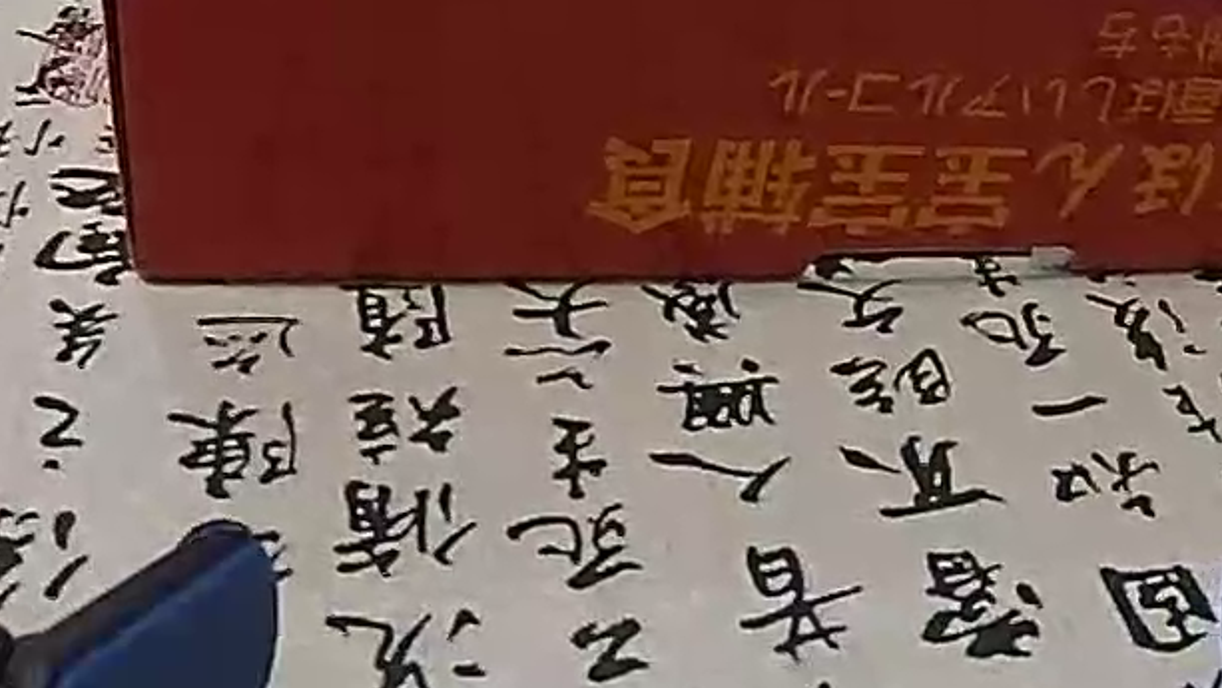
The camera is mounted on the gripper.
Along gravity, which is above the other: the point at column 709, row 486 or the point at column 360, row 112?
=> The point at column 360, row 112.
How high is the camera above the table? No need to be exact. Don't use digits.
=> One hundred sixty-four millimetres.
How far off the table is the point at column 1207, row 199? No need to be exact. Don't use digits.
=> Nineteen millimetres.
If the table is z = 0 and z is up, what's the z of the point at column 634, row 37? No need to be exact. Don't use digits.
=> Fifty-four millimetres.
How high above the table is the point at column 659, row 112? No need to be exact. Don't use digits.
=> Thirty-nine millimetres.
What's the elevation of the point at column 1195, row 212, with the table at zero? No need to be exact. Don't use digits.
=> Sixteen millimetres.
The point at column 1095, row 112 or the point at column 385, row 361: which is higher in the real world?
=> The point at column 1095, row 112.
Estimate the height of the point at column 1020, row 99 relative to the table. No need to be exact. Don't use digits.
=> Forty-three millimetres.
